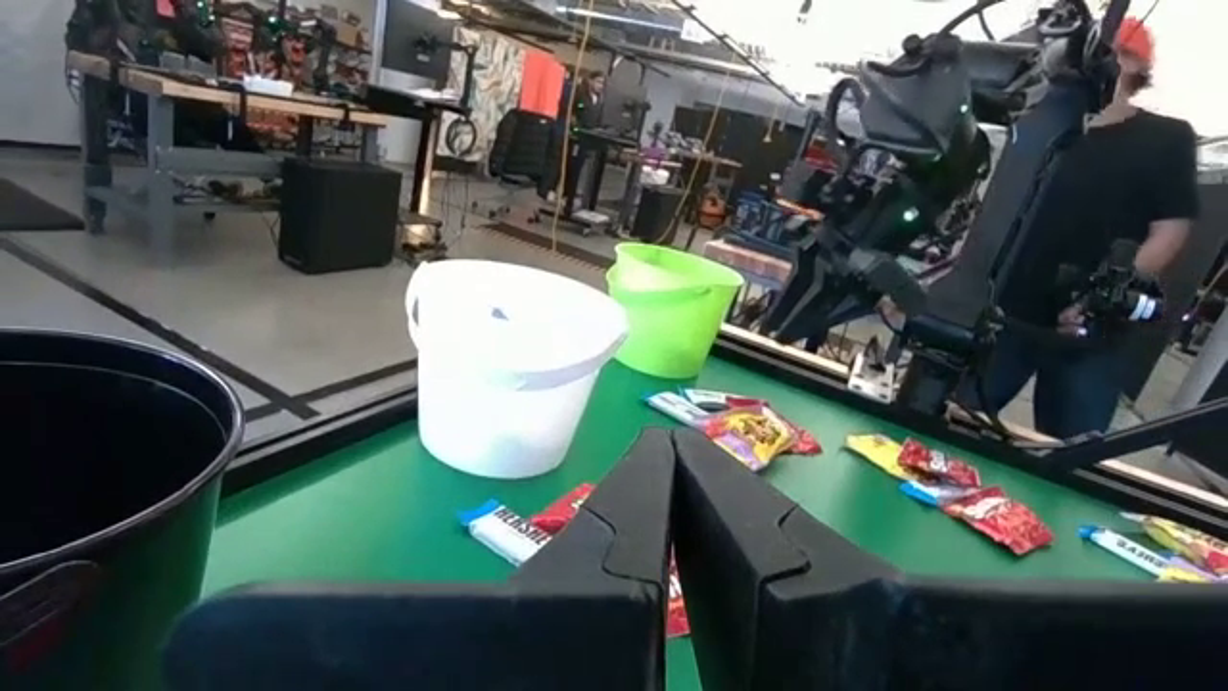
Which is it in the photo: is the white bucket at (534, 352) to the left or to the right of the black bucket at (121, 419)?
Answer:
Right
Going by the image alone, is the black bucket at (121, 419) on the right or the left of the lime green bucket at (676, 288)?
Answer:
Left
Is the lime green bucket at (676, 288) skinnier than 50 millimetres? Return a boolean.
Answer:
False
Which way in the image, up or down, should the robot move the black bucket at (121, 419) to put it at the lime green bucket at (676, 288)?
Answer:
Up
